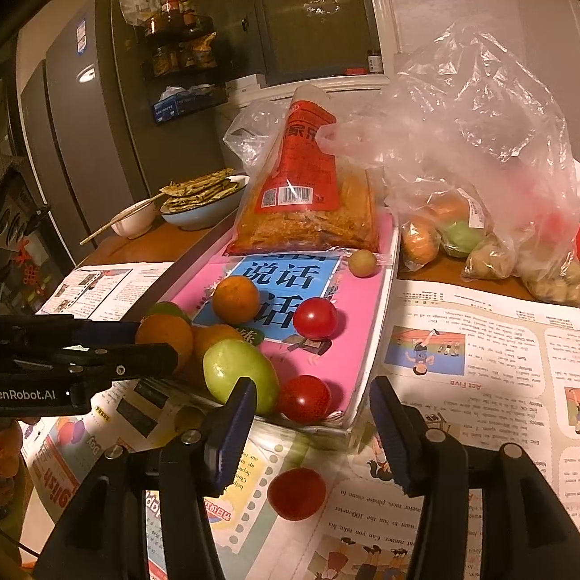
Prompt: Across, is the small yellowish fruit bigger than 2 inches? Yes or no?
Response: No.

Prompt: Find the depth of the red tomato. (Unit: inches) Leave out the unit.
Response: 5.6

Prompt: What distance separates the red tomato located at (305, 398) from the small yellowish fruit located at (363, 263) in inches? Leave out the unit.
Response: 5.8

